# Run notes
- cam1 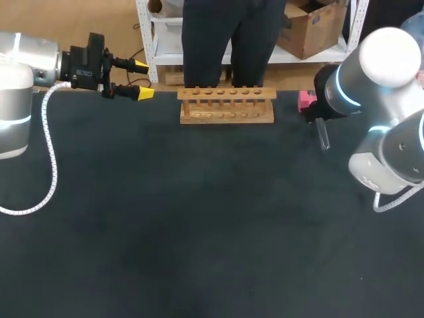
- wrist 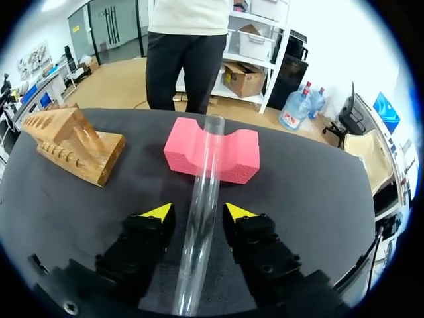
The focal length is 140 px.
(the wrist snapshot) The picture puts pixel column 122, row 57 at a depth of 2.5 meters.
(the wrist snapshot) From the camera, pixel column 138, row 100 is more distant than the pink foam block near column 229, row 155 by 1.3 meters.
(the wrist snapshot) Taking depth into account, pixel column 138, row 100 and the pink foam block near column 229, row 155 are 1.7 meters apart.
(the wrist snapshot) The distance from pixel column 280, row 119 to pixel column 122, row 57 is 3.7 meters.
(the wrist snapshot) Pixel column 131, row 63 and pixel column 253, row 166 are 3.3 meters apart.
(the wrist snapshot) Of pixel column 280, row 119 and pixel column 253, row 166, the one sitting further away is pixel column 280, row 119.
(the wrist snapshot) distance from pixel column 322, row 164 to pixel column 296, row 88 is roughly 1.5 meters
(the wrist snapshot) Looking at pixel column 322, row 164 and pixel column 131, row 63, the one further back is pixel column 131, row 63.
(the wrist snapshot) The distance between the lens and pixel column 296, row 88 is 1.2 meters.
